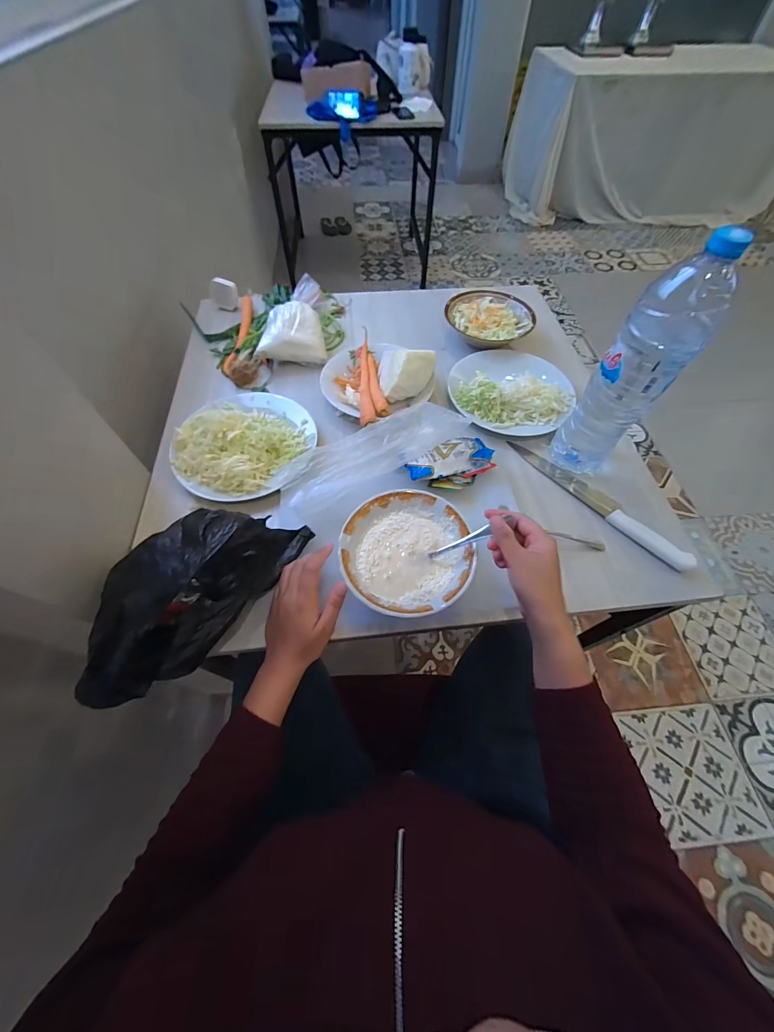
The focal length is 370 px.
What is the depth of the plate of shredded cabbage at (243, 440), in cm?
57.6
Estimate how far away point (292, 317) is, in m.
0.69
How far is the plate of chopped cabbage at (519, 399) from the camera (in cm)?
66.1
